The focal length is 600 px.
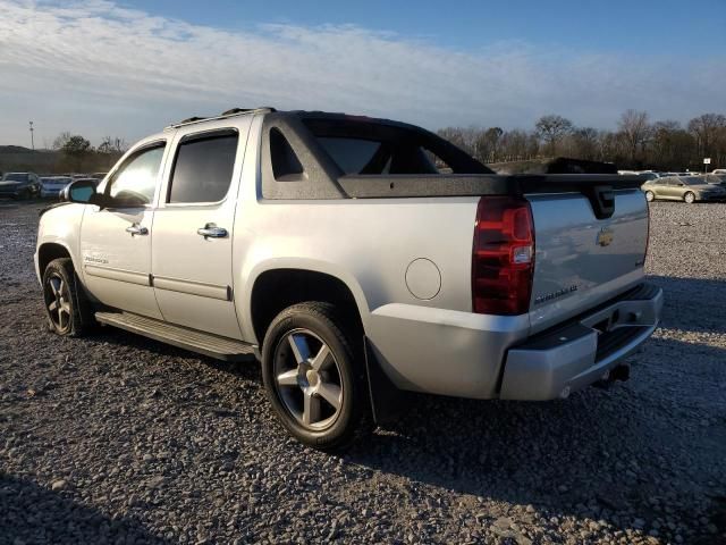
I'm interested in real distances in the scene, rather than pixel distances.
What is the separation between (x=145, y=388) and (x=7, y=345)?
6.42ft

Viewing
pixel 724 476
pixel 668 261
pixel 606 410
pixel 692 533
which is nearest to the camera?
pixel 692 533

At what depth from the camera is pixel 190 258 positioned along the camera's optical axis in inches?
155

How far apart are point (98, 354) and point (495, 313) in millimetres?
3745

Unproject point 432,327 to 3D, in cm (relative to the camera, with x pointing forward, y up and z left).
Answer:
(277, -26, -32)

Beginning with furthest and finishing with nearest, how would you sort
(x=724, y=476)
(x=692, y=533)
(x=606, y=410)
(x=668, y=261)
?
(x=668, y=261), (x=606, y=410), (x=724, y=476), (x=692, y=533)

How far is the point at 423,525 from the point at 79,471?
1.79 meters

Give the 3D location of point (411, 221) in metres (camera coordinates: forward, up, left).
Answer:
(2.80, 0.24, -0.23)

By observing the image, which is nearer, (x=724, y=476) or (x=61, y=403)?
(x=724, y=476)

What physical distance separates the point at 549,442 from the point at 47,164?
7963cm

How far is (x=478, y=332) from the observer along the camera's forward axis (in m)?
2.65

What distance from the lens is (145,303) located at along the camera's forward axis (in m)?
4.51

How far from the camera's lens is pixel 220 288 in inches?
148

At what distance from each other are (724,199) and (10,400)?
105ft

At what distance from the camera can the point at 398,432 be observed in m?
3.65

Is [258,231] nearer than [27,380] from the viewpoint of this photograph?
Yes

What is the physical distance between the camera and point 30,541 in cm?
254

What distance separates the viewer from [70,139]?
6519cm

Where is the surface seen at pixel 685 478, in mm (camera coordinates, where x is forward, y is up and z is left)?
(3090, -1064, -1668)

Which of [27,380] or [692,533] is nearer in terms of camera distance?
[692,533]

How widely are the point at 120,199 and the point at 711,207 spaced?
26.9 m

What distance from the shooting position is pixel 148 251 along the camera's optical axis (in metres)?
4.32

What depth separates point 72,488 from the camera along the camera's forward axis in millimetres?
2949
